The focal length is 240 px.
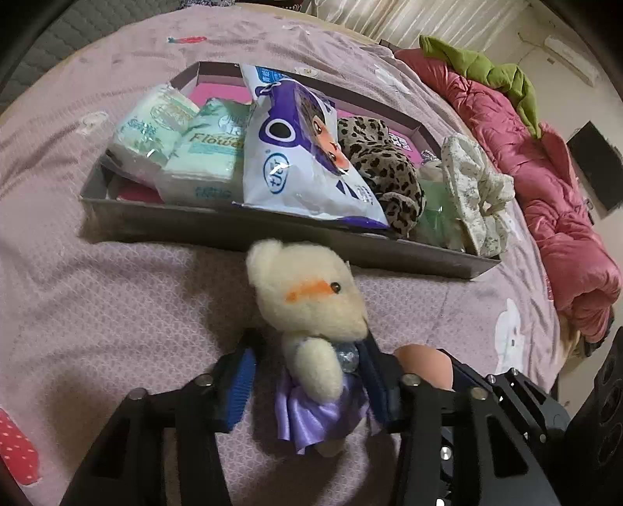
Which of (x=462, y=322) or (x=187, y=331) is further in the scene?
(x=462, y=322)

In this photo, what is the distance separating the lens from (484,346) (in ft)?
0.57

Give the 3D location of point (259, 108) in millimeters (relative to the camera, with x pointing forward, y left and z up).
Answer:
(84, 21, 70)

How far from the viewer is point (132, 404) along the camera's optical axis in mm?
56

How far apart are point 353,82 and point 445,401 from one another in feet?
1.38

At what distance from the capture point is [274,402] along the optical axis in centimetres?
10.2

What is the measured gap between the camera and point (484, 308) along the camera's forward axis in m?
0.18

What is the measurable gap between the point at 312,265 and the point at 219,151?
0.06 metres

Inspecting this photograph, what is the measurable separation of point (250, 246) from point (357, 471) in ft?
0.45

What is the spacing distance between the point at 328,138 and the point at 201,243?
9.1 cm

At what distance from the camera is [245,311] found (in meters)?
0.11

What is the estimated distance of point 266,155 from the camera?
0.243ft

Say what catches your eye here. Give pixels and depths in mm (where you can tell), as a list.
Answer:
- small teddy bear (307, 304): 86 mm
- floral scrunchie (475, 187): 136 mm
- grey tray (218, 228): 101 mm
- leopard-print scrunchie (385, 164): 118 mm
- blue-and-white wipes packet (303, 171): 80 mm
- lilac bedspread (97, 311)

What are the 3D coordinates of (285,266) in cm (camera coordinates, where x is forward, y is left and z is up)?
(9.1, 0.9, 0.2)

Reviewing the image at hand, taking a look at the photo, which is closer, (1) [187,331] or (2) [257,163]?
(2) [257,163]

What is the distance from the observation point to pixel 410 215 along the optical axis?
11.0 cm

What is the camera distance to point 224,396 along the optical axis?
7.0 cm

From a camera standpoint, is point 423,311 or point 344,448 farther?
point 423,311
